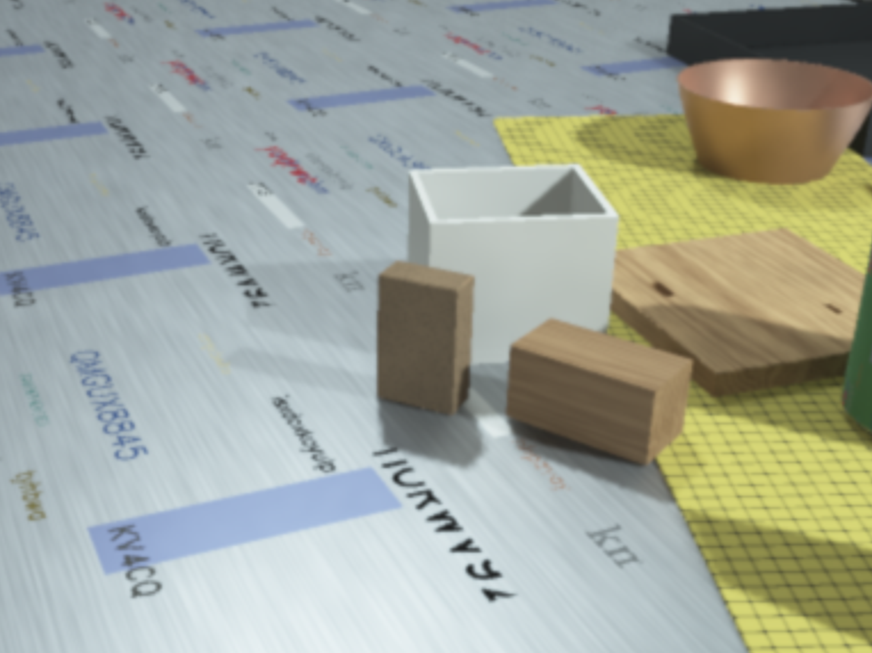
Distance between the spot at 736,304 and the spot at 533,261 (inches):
4.7 inches
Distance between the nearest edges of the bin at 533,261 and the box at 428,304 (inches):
0.8 inches
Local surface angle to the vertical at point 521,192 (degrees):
0°
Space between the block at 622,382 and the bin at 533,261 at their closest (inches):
1.1 inches
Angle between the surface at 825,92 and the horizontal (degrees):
71°
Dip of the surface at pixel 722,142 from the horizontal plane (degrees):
69°
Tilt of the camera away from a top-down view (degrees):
65°
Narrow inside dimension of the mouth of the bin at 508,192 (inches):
2.6 inches
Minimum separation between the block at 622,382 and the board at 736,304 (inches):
1.5 inches
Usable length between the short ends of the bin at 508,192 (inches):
3.1 inches
